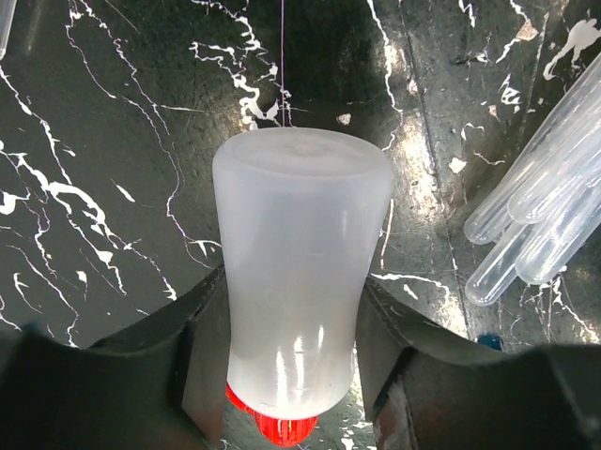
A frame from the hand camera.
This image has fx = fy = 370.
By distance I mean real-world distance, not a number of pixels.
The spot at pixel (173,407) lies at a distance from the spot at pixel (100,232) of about 14cm.
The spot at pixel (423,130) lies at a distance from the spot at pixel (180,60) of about 10cm.
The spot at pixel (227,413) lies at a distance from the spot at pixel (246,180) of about 19cm.
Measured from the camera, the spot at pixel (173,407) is 6cm away.
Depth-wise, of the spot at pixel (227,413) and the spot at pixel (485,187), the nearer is the spot at pixel (485,187).
